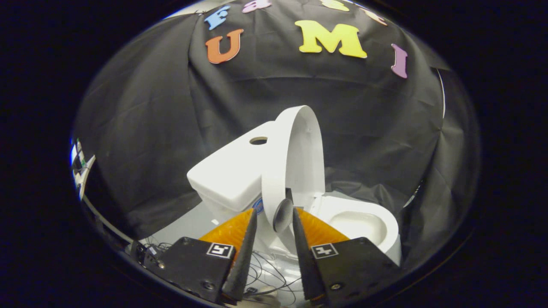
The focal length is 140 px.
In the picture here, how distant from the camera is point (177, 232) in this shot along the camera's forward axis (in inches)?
26.93

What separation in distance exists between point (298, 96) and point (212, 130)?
828mm

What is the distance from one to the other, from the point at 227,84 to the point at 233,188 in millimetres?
999

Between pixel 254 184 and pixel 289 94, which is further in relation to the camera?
pixel 289 94

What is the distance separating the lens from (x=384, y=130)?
736 millimetres

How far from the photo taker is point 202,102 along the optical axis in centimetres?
99.6

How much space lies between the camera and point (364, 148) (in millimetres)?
876

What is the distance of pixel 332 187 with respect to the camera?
1186 millimetres

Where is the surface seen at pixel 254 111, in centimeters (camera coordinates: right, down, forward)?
(-16.7, -37.4, 95.0)

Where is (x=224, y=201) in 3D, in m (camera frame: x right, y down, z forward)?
(-0.084, 0.082, 0.193)

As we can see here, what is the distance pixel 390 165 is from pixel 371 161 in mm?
193

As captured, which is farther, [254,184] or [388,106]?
[388,106]

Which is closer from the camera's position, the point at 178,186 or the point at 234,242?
the point at 234,242

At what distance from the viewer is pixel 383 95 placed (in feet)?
1.923

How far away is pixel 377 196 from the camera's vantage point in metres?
0.917

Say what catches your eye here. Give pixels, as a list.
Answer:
- toilet lid (295, 149)
- small dark oval bumper (284, 215)

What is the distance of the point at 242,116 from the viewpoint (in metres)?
1.002

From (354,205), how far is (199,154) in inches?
53.37
